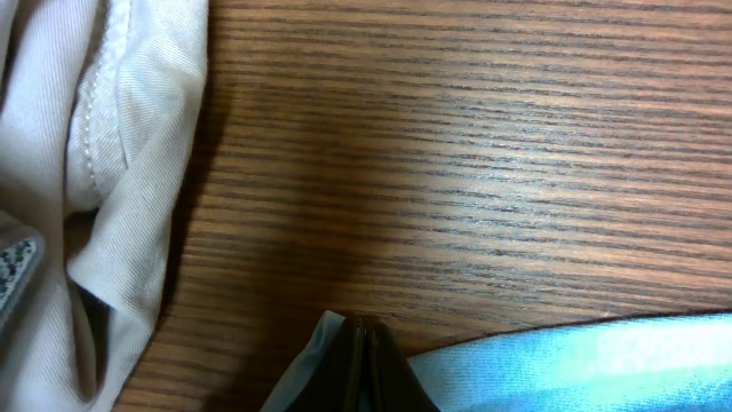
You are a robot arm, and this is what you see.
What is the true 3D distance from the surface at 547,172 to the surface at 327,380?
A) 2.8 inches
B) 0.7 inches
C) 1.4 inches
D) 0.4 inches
A) 2.8 inches

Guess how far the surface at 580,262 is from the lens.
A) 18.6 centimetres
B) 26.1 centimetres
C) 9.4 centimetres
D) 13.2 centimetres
C) 9.4 centimetres

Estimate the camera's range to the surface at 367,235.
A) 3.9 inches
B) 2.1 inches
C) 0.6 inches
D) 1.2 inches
A) 3.9 inches

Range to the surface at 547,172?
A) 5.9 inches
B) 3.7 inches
B) 3.7 inches

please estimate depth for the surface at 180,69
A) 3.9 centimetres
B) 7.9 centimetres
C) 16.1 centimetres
B) 7.9 centimetres

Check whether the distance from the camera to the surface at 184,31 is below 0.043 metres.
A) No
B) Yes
A) No

